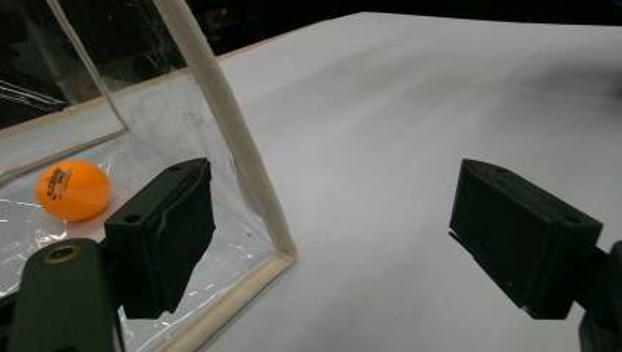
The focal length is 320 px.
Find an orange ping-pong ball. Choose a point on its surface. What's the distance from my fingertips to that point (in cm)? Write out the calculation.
Where the fingertips would meet: at (339, 181), depth ≈ 11.2 cm
Orange ping-pong ball: at (72, 191), depth ≈ 19.7 cm
Forward = object depth - fingertip depth = 19.7 - 11.2 = 8.5 cm
Right of the fingertips ≈ -15.8 cm
Down from the fingertips ≈ 0.7 cm
Total distance = √(forward² + right² + down²) = √(8.5² + (-15.8)² + 0.7²) = 18.0 cm
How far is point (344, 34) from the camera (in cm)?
53.1
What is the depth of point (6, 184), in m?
0.258
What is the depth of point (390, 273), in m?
0.162
